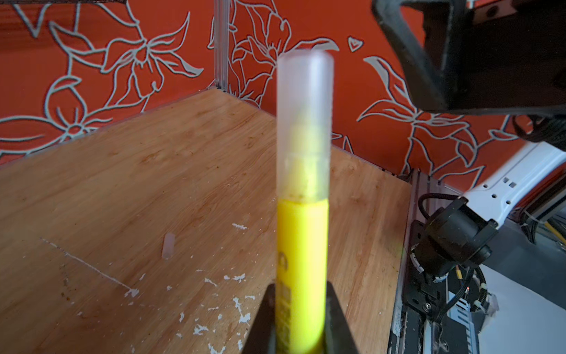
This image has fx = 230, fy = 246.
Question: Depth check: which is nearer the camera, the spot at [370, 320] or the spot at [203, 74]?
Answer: spot at [370, 320]

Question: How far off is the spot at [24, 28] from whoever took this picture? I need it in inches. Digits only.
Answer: 16.3

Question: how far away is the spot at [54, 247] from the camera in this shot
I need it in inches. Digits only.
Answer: 14.5

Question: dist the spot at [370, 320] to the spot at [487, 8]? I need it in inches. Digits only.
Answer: 15.2

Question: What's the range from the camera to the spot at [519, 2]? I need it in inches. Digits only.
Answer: 4.1

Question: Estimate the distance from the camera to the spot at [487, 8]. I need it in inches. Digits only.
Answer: 4.8

